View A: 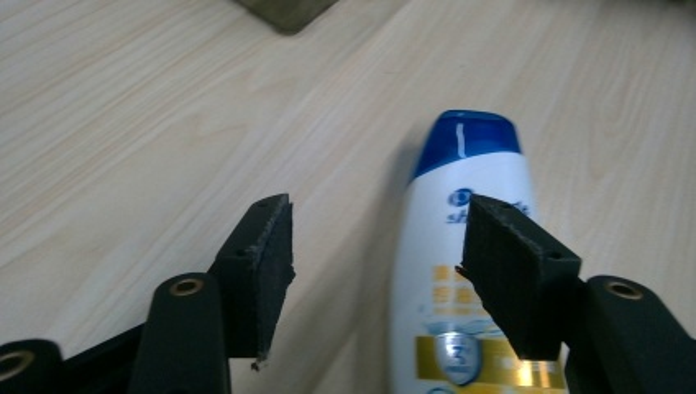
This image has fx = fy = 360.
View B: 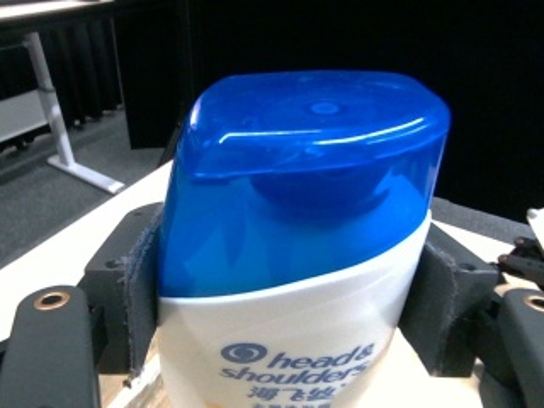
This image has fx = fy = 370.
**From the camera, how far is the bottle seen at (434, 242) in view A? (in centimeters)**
13.6 cm

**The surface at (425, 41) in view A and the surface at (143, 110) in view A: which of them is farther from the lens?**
The surface at (425, 41) in view A

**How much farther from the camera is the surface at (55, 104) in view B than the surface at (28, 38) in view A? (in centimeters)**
132.5 cm

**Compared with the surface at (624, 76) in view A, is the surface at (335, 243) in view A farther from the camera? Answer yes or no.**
No

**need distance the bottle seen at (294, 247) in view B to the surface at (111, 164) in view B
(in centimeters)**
189.8 cm

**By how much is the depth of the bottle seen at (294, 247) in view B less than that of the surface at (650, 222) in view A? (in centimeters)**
12.9 cm

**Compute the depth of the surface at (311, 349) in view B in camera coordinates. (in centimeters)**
7.4 cm

